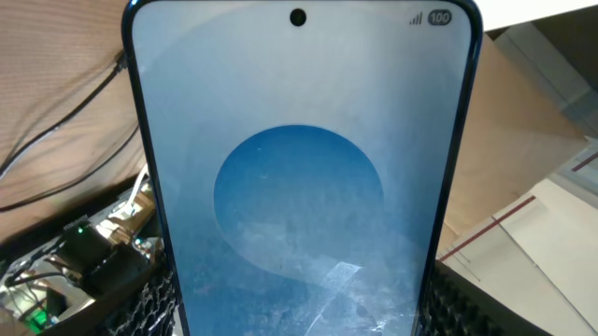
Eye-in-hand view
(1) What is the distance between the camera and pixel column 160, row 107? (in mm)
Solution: 70 millimetres
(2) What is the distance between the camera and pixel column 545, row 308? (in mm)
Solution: 2132 millimetres
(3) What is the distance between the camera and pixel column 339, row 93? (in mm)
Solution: 68 millimetres
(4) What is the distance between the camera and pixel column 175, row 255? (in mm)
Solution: 85 millimetres
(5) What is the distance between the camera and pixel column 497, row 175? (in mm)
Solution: 851 millimetres
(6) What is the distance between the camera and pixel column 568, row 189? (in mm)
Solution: 1623 millimetres
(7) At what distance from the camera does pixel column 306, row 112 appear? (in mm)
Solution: 70 millimetres
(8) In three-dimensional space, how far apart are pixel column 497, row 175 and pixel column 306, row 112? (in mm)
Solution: 958 millimetres
